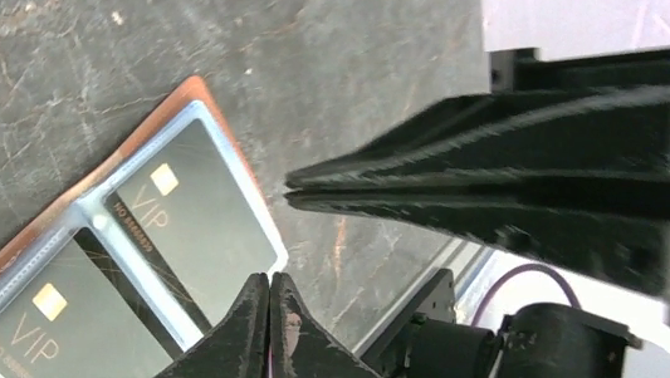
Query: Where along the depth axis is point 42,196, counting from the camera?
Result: roughly 18.0 centimetres
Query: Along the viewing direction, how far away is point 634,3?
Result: roughly 56.1 centimetres
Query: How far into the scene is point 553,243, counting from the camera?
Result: roughly 16.9 centimetres
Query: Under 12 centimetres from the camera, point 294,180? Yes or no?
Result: no
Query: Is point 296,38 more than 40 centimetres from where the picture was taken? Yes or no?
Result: no
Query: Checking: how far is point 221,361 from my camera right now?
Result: roughly 8.4 centimetres
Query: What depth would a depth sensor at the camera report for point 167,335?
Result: roughly 21.4 centimetres
